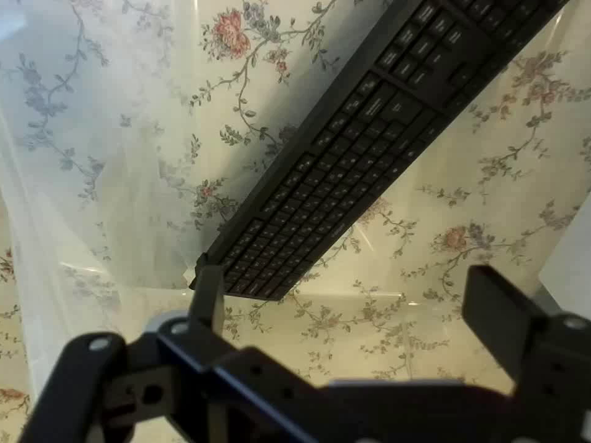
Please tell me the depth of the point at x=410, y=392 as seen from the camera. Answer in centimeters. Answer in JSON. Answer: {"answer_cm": 9.6}
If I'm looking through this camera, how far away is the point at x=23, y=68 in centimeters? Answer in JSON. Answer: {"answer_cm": 38.2}
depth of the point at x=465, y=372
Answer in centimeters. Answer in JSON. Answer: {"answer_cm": 70.0}
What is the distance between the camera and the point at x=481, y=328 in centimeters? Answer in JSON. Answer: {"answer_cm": 15.4}
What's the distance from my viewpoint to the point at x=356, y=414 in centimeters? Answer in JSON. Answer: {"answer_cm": 8.3}
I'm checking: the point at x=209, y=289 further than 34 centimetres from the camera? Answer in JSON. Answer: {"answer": false}
